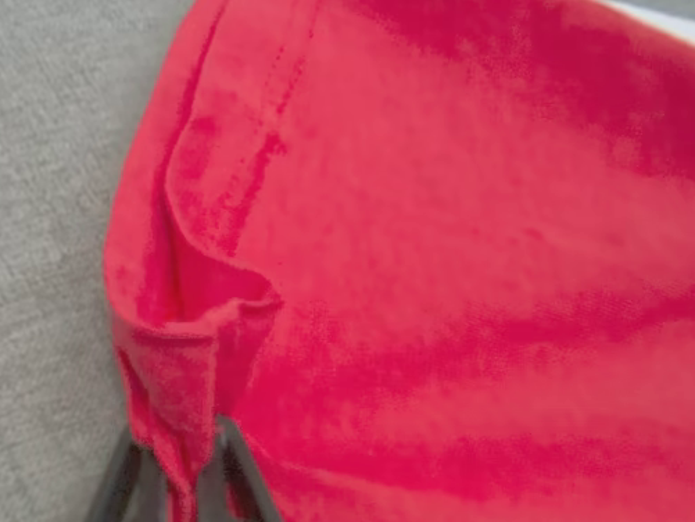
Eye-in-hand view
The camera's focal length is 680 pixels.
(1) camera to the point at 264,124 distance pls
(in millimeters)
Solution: 144 mm
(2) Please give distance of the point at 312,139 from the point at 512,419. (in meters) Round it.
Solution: 0.07 m
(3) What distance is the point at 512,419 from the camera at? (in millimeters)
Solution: 118 mm
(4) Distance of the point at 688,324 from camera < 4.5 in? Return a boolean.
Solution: false
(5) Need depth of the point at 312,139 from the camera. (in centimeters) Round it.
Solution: 15 cm
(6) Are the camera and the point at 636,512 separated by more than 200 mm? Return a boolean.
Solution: false
